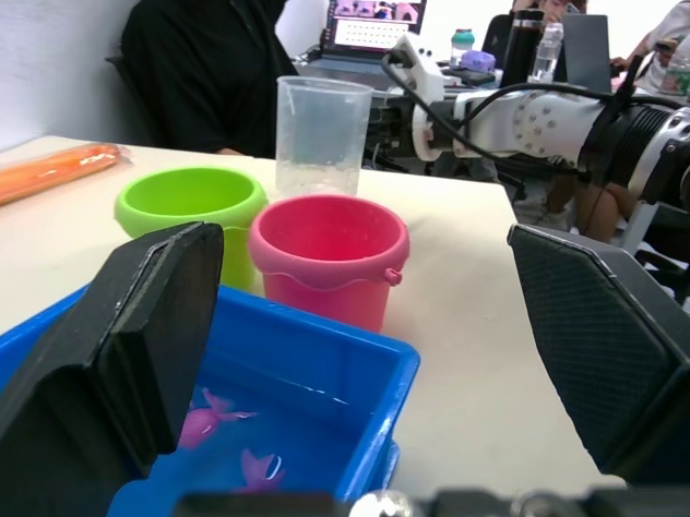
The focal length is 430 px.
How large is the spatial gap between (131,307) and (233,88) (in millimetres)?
945

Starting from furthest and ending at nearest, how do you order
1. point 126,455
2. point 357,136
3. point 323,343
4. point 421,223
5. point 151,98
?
point 151,98
point 421,223
point 357,136
point 323,343
point 126,455

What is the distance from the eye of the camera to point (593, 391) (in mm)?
71

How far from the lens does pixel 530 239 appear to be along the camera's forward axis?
0.302ft

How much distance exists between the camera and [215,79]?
0.885 m

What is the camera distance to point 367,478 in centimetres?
15.6

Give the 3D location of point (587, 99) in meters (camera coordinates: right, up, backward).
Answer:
(0.198, 0.129, -0.345)

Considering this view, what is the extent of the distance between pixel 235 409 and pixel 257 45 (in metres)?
0.883

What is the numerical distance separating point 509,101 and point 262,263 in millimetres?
264

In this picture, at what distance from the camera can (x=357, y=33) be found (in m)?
1.431

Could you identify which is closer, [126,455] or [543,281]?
[126,455]

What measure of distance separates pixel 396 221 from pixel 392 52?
215mm

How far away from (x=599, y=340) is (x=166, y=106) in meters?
0.932

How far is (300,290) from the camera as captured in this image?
0.266 metres

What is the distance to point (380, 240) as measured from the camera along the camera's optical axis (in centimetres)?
32.9

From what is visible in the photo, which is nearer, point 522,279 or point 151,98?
point 522,279

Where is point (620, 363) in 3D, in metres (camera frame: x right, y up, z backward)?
(0.042, -0.016, -0.065)

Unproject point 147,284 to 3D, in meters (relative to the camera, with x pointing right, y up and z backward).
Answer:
(-0.030, -0.004, -0.064)

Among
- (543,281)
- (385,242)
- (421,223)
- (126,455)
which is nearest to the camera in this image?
(126,455)

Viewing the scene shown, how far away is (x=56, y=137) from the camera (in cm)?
74.8

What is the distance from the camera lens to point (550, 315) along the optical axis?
84mm

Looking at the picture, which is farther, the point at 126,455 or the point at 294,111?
the point at 294,111
